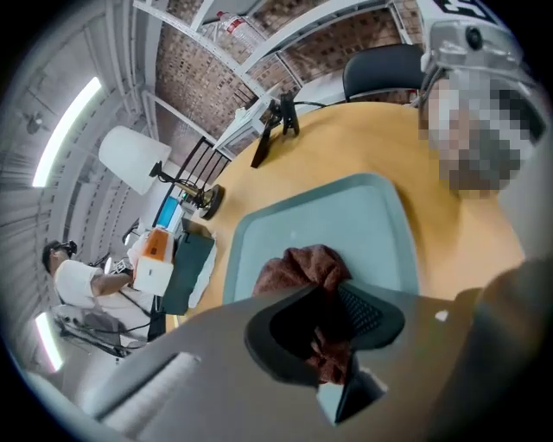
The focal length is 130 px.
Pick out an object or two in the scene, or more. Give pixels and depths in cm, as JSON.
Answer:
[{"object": "wooden table", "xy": [346, 138], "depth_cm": 18.2}, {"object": "brown cloth", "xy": [298, 268], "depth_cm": 12.1}, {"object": "teal tray", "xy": [368, 208], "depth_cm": 12.4}]

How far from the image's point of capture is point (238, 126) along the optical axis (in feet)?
2.98

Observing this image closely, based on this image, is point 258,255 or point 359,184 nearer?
point 359,184

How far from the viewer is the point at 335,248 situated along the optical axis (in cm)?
13.2

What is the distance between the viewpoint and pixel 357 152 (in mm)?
160

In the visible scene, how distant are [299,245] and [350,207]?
2.99 inches

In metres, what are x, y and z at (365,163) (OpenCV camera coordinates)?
(0.115, -0.074, 0.146)

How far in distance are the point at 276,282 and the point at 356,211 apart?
0.371ft

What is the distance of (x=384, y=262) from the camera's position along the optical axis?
0.10 m

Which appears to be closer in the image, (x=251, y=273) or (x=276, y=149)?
(x=251, y=273)

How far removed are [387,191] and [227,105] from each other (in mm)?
2240

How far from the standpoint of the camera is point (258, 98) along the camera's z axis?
1052 mm

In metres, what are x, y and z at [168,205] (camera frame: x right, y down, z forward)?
(-1.405, -0.190, 1.378)

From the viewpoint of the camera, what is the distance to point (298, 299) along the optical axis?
80 mm

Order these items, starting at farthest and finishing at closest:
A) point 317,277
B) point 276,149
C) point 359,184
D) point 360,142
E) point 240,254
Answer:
point 276,149 > point 240,254 > point 360,142 > point 359,184 > point 317,277

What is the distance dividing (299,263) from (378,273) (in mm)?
75

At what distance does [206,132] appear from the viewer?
6.875 ft

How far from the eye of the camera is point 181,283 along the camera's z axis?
0.824 ft
